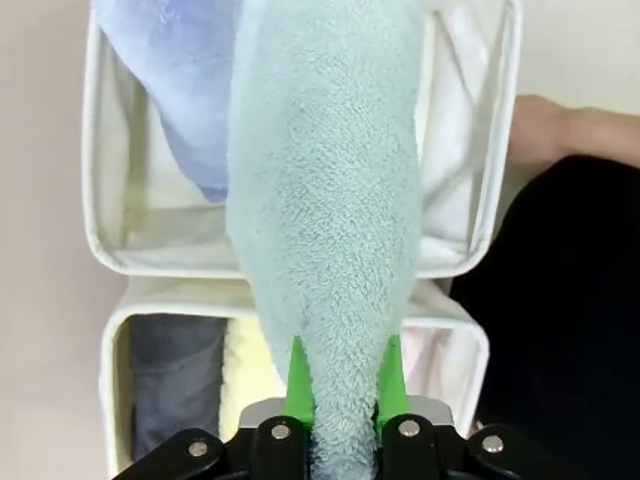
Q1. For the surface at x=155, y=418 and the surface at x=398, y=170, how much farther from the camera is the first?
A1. Approximately 268 mm.

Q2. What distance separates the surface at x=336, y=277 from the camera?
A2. Approximately 139 mm.

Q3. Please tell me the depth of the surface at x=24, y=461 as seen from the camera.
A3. Approximately 507 mm.

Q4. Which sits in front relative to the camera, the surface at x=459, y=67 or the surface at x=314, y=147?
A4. The surface at x=314, y=147.

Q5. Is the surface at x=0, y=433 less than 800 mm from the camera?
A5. Yes.

